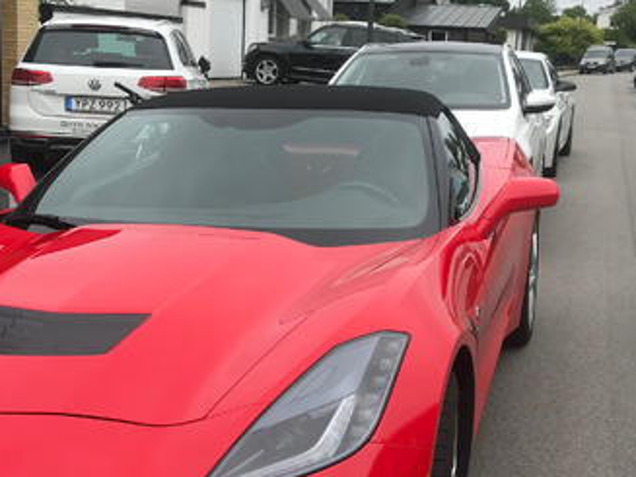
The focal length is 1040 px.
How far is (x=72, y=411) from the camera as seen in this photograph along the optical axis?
2.30 m

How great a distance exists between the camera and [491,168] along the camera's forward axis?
4842 mm

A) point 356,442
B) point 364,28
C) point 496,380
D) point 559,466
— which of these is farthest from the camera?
point 364,28

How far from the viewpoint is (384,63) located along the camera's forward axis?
9.47 metres

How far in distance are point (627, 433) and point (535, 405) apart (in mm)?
469

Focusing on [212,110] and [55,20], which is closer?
[212,110]

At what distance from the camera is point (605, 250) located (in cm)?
888

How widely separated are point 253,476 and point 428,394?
1.71 ft

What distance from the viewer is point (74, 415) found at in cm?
229

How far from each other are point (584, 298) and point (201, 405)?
16.9ft

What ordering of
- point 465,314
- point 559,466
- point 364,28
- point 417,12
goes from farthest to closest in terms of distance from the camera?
point 417,12, point 364,28, point 559,466, point 465,314

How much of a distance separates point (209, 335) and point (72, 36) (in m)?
9.15

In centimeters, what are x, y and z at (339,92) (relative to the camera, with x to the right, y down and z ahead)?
(9, -60, 439)

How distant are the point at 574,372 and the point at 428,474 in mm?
3147

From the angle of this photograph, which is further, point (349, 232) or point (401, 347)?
point (349, 232)

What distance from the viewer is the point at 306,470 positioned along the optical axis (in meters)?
2.20

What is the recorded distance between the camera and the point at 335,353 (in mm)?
2531

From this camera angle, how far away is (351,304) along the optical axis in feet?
9.09

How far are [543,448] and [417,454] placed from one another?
209cm

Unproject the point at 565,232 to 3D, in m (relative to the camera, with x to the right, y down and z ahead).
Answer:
(2.26, -0.05, 9.61)

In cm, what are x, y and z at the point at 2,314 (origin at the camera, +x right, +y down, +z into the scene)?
(-85, 20, 278)

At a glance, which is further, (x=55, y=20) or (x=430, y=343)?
(x=55, y=20)

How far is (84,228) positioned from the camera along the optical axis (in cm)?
349
